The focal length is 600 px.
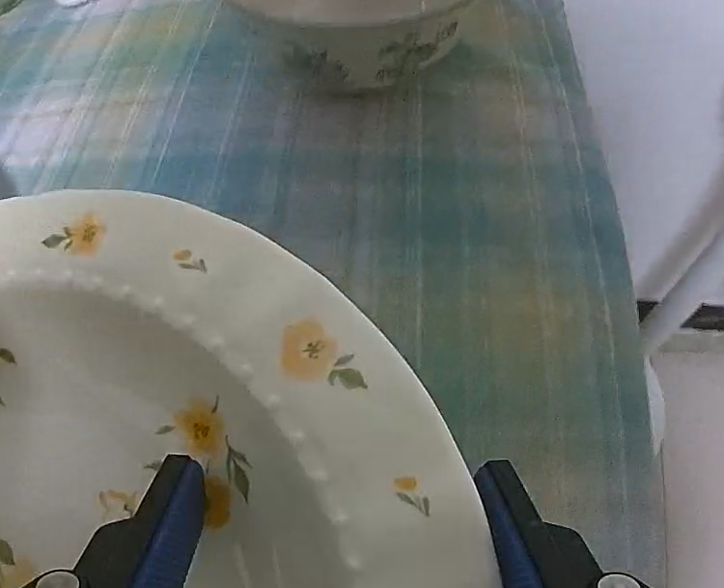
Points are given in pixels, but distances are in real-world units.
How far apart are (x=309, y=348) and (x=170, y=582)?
0.050m

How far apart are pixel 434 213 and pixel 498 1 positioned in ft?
0.582

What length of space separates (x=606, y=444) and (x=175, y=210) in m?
0.161

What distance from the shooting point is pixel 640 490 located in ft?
0.602

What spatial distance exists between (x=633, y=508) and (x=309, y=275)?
0.474ft

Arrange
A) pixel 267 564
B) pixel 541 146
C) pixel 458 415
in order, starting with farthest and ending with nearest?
1. pixel 541 146
2. pixel 458 415
3. pixel 267 564

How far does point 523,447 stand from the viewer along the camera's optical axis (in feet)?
0.637

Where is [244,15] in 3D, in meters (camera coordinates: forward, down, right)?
(0.220, -0.113, -0.046)

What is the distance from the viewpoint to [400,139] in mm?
268

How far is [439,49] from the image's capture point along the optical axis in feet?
0.782

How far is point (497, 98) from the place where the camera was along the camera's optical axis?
28.1cm

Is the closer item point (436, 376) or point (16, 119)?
point (436, 376)

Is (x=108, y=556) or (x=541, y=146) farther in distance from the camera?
(x=541, y=146)

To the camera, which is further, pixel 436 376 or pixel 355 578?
pixel 436 376

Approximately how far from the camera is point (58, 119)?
29.1cm

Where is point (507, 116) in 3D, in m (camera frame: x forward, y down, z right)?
(0.275, -0.086, 0.071)

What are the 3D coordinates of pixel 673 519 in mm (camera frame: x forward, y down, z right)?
(848, 370, 526)

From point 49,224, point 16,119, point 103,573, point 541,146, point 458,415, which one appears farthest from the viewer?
point 16,119

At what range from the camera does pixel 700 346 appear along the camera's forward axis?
995 mm

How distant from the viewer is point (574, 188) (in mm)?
251

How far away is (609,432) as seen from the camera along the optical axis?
0.640ft

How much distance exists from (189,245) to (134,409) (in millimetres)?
39

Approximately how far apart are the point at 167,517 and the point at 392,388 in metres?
0.046
